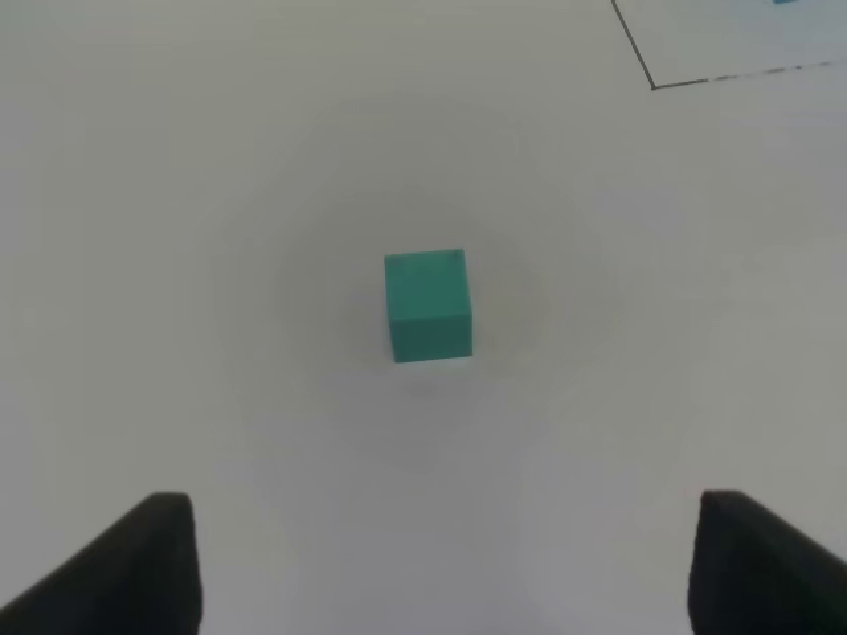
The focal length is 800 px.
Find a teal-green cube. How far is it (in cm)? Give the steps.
Pixel: (429, 307)
Edges: (424, 251), (433, 359)
Size in the image = sqrt((433 - 424)^2 + (359 - 251)^2) = 108 px
Actual size: about 5.5 cm
Depth = focal length * actual size / size in the image = 800 * 5.5 / 108 = 40.7 cm
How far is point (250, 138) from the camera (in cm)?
51.2
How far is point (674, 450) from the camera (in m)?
0.372
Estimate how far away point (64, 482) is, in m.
0.382
